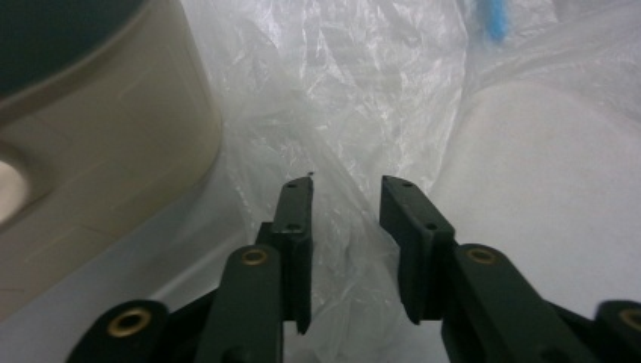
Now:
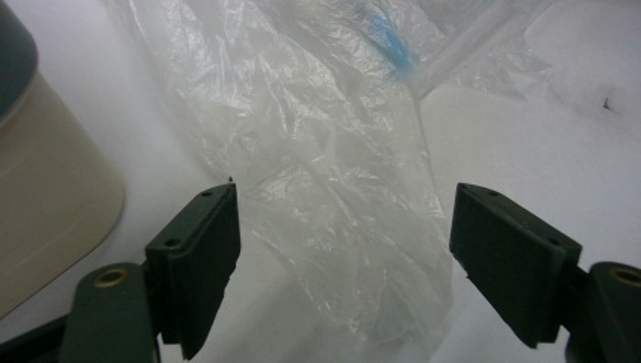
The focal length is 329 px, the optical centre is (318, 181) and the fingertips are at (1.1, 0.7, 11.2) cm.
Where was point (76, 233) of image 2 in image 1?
[179, 172]
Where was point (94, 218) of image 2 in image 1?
[199, 154]
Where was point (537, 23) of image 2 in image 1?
out of view
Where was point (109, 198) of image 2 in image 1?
[211, 135]
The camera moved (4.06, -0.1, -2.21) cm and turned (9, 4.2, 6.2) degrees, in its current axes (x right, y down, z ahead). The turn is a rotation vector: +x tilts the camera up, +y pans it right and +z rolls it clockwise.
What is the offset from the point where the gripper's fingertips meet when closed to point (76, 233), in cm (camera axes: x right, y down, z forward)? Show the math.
Match in image 1: (179, 172)
Lens distortion: small
Without the rotation = (179, 172) rotated by (-9, -4.2, -6.2) degrees = (150, 242)
Shift in x = 150 - 76 = 74 px
Pixels from centre = 150 - 318 = -168 px
Depth = (focal length · move right - pixels from centre · move ahead) / shift = (329 · 4.06 - (-168) · (-2.21)) / 74 = (1335.74 - 371.28) / 74 = 964.46 / 74 = 13.0 cm
Right of the camera ≈ -9.7 cm
Down from the camera ≈ 2.1 cm
From the fingertips = (right, down, depth) - fingertips = (-9.7, 2.1, 13.0) - (1.1, 0.7, 11.2) = (-10.8, 1.4, 1.8) cm
Between the fingers? no
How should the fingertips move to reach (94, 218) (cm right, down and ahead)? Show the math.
Match in image 1: (199, 154)
Lens distortion: small
Without the rotation = (199, 154) rotated by (-9, -4.2, -6.2) degrees = (171, 220)
Shift in x = 171 - 94 = 77 px
Pixels from centre = 171 - 318 = -147 px
Depth = (focal length · move right - pixels from centre · move ahead) / shift = (329 · 4.06 - (-147) · (-2.21)) / 77 = (1335.74 - 324.87) / 77 = 1010.87 / 77 = 13.1 cm
Right of the camera = (x - centre x) · depth / focal length = (94 - 318) · 13.1 / 329 = -8.9 cm
Down from the camera = (y - centre y) · depth / focal length = (218 - 181) · 13.1 / 329 = 1.5 cm
From the fingertips = (right, down, depth) - fingertips = (-8.9, 1.5, 13.1) - (1.1, 0.7, 11.2) = (-10.0, 0.8, 1.9) cm
Between the fingers? no
